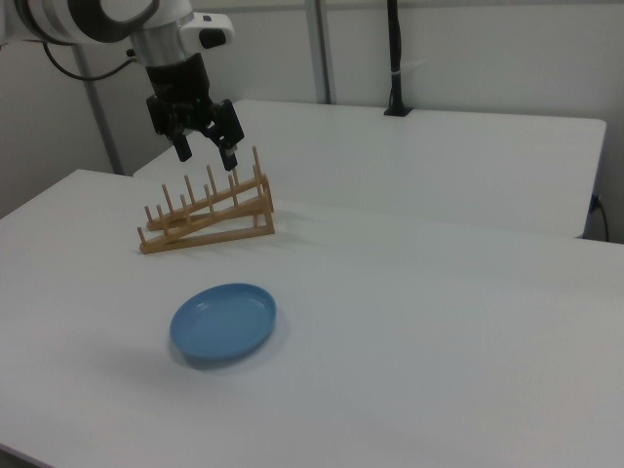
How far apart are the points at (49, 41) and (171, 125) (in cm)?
19.5
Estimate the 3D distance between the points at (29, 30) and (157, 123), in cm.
22.1
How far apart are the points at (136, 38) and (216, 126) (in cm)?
15.5
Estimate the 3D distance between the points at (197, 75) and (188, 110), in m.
0.06
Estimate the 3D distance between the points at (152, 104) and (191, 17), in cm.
15.5
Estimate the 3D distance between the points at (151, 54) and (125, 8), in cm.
9.4
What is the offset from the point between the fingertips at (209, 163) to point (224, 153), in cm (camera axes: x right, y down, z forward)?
3.0, -0.8, -4.7
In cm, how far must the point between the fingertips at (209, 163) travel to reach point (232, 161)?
5.7
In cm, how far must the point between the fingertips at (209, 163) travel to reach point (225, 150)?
6.1
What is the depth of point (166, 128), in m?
0.88
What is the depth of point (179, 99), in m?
0.78
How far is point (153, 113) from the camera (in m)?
0.86
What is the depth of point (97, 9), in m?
0.63
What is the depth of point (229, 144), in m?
0.81
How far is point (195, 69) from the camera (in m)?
0.77
